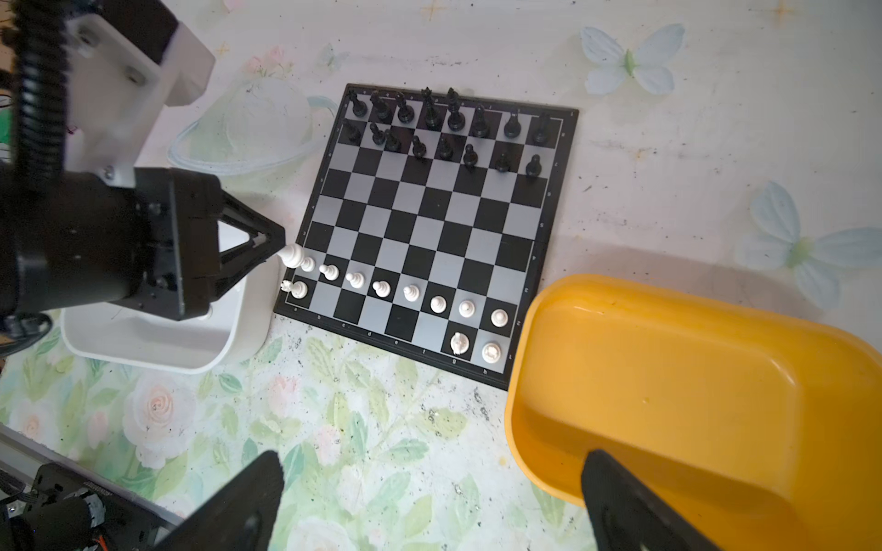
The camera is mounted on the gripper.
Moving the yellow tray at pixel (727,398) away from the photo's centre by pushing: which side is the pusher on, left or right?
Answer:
left
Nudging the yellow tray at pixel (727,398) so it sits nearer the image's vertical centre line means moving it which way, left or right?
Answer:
left
